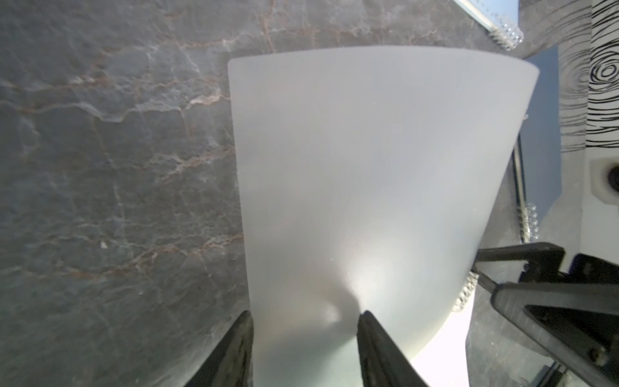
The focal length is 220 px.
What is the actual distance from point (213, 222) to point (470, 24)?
0.889ft

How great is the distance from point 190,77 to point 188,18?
22 mm

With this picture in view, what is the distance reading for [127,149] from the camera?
0.267 feet

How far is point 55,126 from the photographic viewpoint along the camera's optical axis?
2.83 inches

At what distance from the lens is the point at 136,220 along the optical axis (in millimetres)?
84

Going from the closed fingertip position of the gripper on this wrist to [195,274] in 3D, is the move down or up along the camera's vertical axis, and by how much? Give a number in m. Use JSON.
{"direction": "up", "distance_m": 0.018}

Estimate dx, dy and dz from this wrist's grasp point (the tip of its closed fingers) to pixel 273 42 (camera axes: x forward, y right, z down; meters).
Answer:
(0.012, -0.017, -0.122)

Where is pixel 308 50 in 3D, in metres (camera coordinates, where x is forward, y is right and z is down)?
(0.116, 0.000, -0.073)

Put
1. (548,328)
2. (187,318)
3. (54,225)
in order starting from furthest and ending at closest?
1. (548,328)
2. (187,318)
3. (54,225)

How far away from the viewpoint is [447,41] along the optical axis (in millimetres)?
182

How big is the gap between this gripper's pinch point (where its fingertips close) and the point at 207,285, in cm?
4.7

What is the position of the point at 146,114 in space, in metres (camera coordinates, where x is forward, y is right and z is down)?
(0.084, -0.062, -0.029)

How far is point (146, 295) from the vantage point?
8.6 centimetres

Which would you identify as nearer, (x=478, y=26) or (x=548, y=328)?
(x=548, y=328)

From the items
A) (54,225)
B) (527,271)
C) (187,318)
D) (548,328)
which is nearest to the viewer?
(54,225)

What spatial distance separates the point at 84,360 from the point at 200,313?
0.04 meters

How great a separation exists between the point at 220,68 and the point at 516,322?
21.1 centimetres

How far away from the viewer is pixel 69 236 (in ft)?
0.24

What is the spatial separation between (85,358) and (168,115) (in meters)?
0.09

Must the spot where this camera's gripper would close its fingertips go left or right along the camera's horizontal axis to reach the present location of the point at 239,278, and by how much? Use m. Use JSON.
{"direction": "left", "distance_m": 0.033}

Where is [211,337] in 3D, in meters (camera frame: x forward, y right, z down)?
(0.099, -0.044, 0.061)

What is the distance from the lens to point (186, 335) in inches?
3.69

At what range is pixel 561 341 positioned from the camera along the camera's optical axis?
0.12m

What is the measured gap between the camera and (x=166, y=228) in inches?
3.49

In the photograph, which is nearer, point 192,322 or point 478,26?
point 192,322

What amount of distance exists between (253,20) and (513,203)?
1.123 feet

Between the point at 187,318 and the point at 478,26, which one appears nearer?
the point at 187,318
